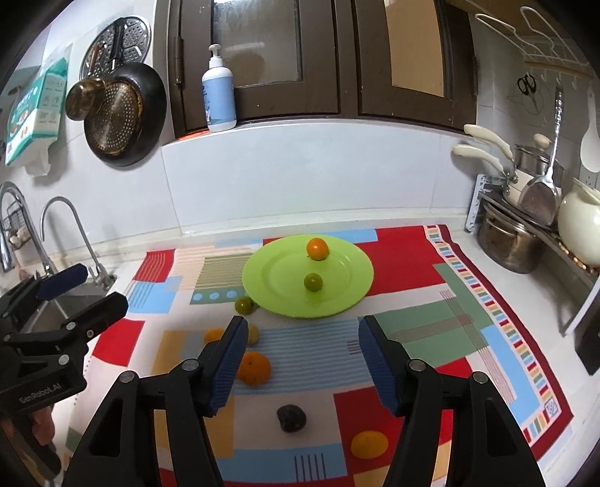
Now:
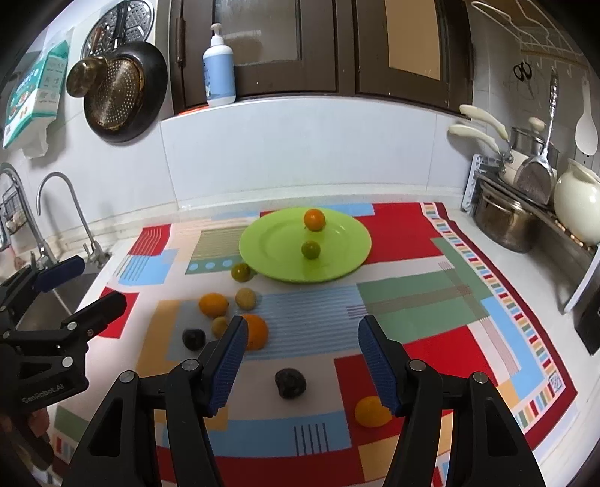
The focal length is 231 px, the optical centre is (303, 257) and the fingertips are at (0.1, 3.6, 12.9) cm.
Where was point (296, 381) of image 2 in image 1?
[297, 416]
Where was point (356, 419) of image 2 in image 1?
[352, 452]
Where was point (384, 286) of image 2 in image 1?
[385, 318]
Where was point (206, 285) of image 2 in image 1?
[209, 317]
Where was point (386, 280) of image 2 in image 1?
[387, 313]
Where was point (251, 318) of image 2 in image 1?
[253, 353]
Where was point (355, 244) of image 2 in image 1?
[358, 275]
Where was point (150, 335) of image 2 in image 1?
[157, 366]
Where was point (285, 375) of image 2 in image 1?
[286, 412]
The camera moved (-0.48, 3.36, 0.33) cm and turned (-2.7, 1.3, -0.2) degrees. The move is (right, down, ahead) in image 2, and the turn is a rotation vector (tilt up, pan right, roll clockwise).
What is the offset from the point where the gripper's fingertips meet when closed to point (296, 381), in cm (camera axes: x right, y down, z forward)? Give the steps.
In image 1: (297, 416)
Lens distortion: too large to triangulate
Depth by eye ~ 18.8 cm
Right of the camera ~ -0.7 cm
Down from the camera ~ 11.2 cm
Offset = (right, down, depth) - fingertips = (-0.7, 11.2, 18.8) - (0.1, 3.6, 12.9) = (-0.8, 7.6, 5.9) cm
If I closed now, would that point be between the fingertips? no
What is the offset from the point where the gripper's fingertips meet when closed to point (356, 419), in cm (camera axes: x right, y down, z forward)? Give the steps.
In image 1: (352, 452)
Lens distortion: too large to triangulate
Depth by eye ~ 17.2 cm
Right of the camera ~ 4.9 cm
Down from the camera ~ 15.0 cm
Offset = (right, down, depth) - fingertips = (4.9, 15.0, 17.2) - (0.1, 3.6, 12.9) = (4.8, 11.4, 4.3) cm
If I closed now, would that point be between the fingertips? no
